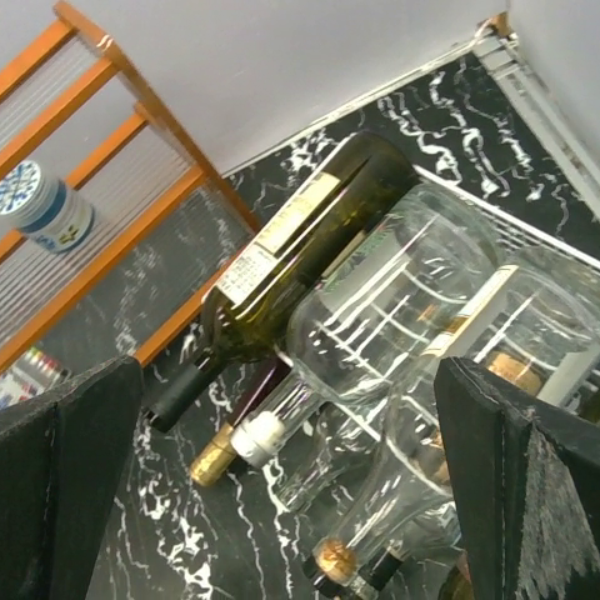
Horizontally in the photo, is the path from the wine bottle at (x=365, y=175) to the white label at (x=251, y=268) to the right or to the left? left
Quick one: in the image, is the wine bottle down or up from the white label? up
